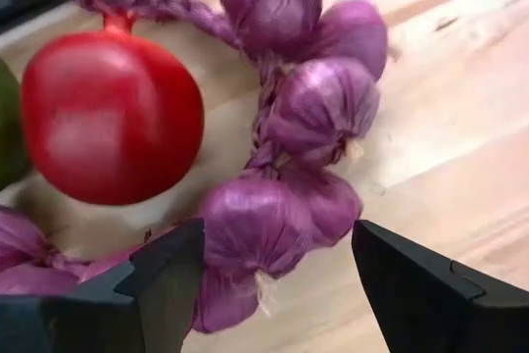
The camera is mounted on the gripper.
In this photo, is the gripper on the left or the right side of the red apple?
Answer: right
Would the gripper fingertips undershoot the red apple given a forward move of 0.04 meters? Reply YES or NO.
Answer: NO
